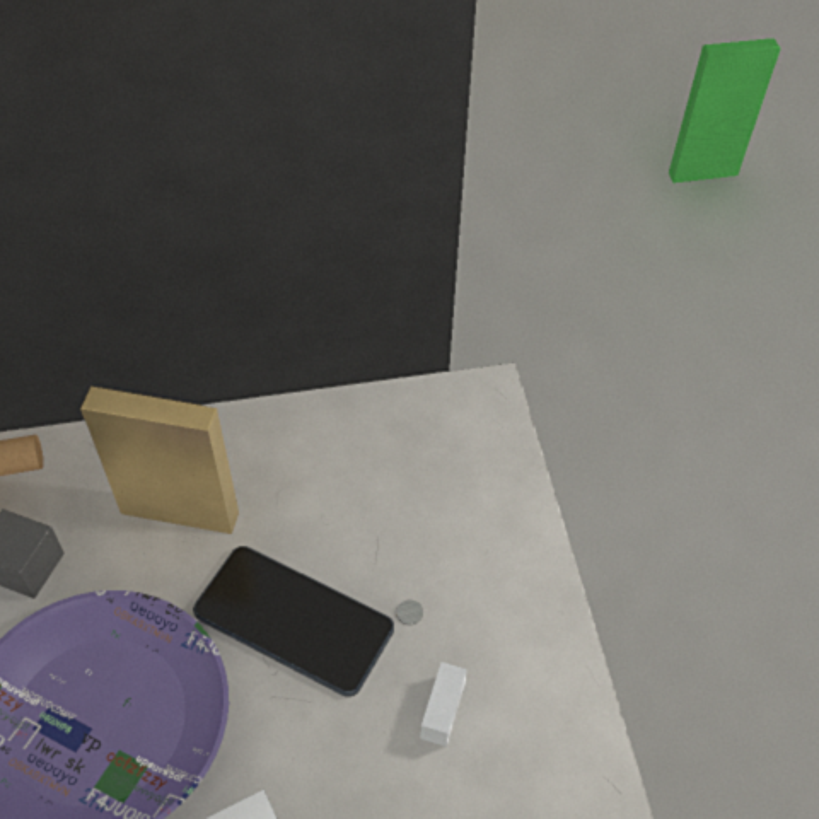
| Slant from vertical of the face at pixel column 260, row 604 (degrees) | 90° |
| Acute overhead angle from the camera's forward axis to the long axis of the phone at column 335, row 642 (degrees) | 63° |
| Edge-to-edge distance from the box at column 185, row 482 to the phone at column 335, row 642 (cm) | 1.6 cm |
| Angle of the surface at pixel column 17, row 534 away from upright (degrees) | 90° |
